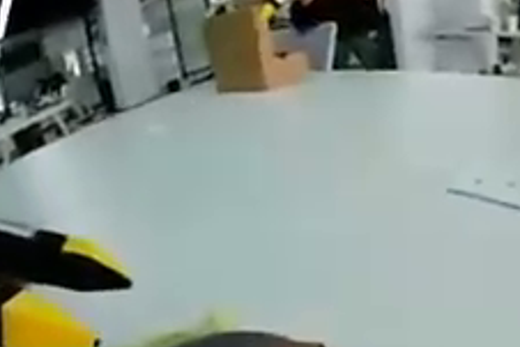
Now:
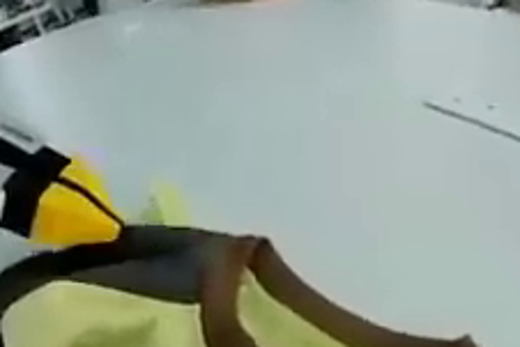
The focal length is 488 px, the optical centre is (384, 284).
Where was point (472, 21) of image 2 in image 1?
[482, 91]
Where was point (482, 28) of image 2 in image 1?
[492, 98]
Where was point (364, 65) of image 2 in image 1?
[385, 153]
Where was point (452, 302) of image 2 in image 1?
out of view
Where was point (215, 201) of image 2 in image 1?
[262, 310]
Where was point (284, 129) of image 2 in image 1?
[318, 230]
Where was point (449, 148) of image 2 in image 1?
[478, 234]
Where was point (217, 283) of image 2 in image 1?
out of view
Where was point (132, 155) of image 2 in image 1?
[174, 265]
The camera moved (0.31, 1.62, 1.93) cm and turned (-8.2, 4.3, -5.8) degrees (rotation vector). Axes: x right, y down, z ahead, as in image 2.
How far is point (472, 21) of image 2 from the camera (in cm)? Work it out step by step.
In image 1: (482, 91)
Lens distortion: too large to triangulate
Depth ≈ 81.4 cm
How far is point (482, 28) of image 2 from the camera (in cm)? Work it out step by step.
In image 1: (492, 98)
Lens distortion: too large to triangulate
Depth ≈ 76.7 cm
